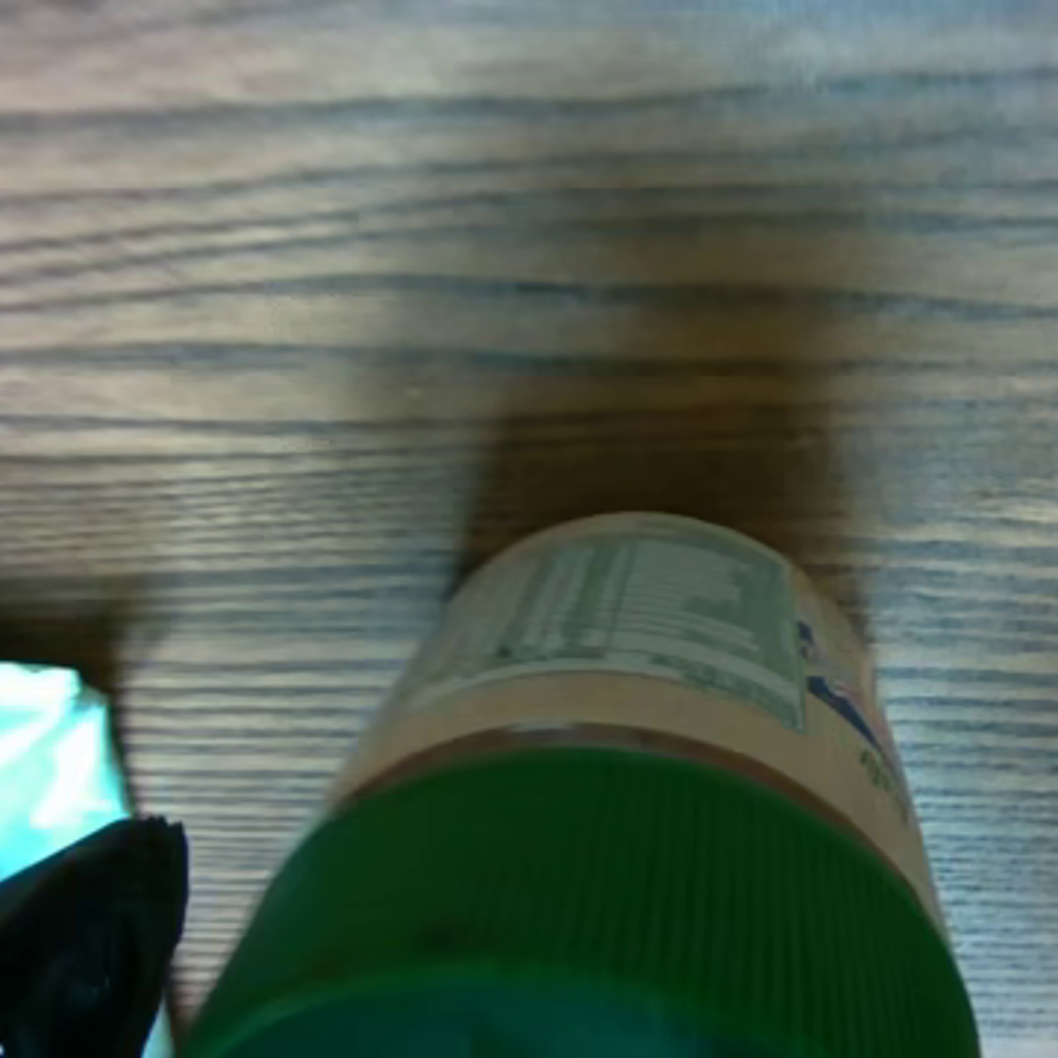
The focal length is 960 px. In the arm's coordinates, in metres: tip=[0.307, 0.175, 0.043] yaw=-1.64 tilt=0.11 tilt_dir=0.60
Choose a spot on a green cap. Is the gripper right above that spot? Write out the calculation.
Green cap: pixel (559, 900)
Spot straight below the gripper: (655, 650)
Gap right in the image ≈ -0.003 m
Gap up in the image ≈ 0.020 m (measured in the arm's xy plane; from this camera angle, the point appears below the landing spot)
Image right, in the arm's axes = (cos(yaw), sin(yaw)) = (cos(-1.64), sin(-1.64)) = (-0.069, -0.998)
Image up, in the arm's axes = (-sin(yaw), cos(yaw)) = (0.998, -0.069)
Move = gap right · image right + gap up · image up = -0.003 · (-0.069, -0.998) + 0.020 · (0.998, -0.069) = (0.020, 0.002) m
New position = tip + move = (0.307, 0.175) + (0.020, 0.002) = (0.327, 0.177) m
Distance to move = √(0.020² + 0.002²) = 0.02010 m
Lined up (within 0.02 m)? 0.02010 ≥ 0.02, so no
